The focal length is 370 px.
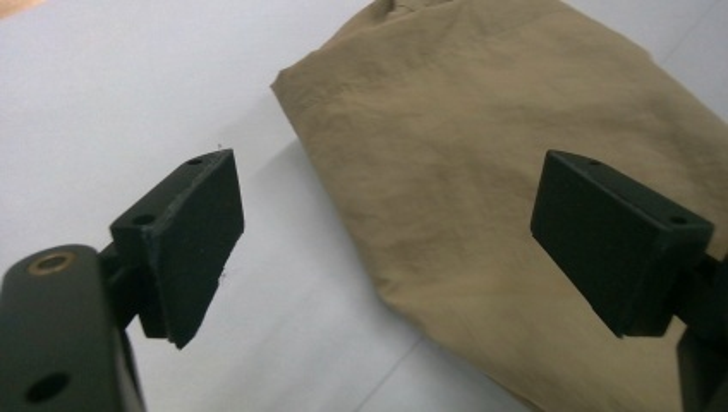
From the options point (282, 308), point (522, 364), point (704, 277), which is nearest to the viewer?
point (704, 277)

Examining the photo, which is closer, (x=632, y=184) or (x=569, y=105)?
(x=632, y=184)

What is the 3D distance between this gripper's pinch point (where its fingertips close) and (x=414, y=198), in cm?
4.7

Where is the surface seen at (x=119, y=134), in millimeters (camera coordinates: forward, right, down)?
(196, -129, -38)

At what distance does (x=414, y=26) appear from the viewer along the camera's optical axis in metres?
0.142

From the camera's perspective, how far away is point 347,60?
143 millimetres

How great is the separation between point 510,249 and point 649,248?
86 mm

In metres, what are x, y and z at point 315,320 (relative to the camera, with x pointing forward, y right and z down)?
(0.163, -0.022, 0.050)

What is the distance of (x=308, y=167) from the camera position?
0.196 metres

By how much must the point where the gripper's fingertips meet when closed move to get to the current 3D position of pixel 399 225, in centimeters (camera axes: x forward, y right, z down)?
(4.4, 1.0, 1.3)

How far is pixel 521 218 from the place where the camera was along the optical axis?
0.506 feet

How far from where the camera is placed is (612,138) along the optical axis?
15.6 cm

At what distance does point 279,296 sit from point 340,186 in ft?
0.190

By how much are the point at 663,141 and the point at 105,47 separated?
0.969ft

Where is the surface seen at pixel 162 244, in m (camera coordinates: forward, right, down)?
(0.067, -0.037, 0.007)

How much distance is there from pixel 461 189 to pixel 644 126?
0.271 feet

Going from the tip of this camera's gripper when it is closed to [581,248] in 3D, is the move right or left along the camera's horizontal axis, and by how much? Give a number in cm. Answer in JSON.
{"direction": "right", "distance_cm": 4.5}

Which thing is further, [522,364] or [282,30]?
[282,30]

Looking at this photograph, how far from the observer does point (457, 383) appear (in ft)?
0.515

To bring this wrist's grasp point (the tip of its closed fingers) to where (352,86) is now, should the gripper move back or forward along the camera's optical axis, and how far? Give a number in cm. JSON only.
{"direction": "forward", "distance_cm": 3.9}

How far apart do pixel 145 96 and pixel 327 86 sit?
12.5 cm

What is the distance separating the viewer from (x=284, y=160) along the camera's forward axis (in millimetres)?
197

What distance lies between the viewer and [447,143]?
0.151 m

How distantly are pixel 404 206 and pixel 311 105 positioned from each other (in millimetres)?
55

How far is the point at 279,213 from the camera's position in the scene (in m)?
0.184

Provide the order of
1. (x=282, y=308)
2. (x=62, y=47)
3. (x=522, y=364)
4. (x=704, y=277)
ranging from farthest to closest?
1. (x=62, y=47)
2. (x=282, y=308)
3. (x=522, y=364)
4. (x=704, y=277)
